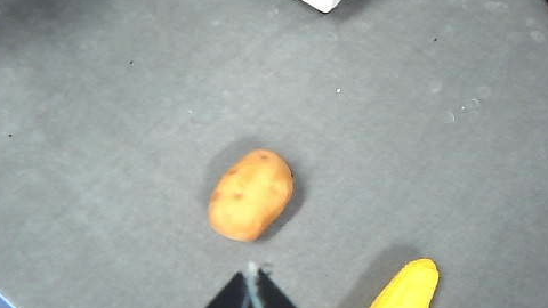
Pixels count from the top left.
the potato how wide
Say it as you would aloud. Sixty millimetres.
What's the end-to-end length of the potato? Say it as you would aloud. Eighty-eight millimetres.
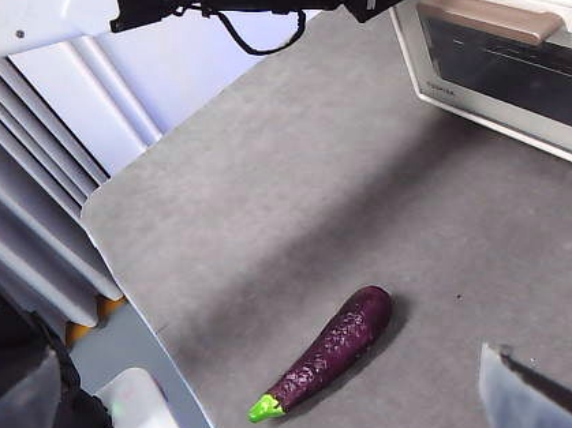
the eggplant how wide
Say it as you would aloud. Thirty-seven millimetres.
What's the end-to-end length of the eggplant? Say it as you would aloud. One hundred fifty-one millimetres.
